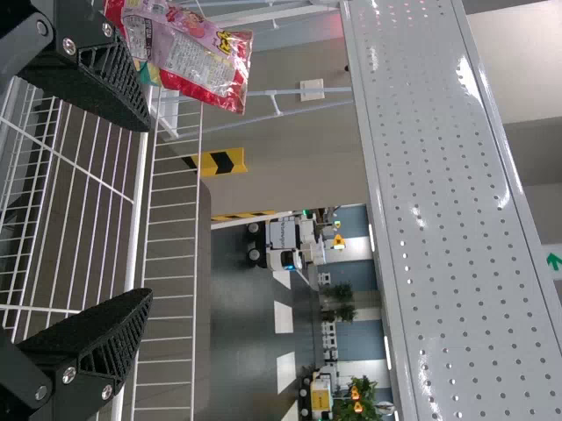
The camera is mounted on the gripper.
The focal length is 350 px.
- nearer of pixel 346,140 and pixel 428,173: pixel 428,173
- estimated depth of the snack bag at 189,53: 50.4 cm
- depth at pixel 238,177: 180.2 cm
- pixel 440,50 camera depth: 52.9 cm
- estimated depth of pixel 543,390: 36.4 cm
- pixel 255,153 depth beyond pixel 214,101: 116.6 cm
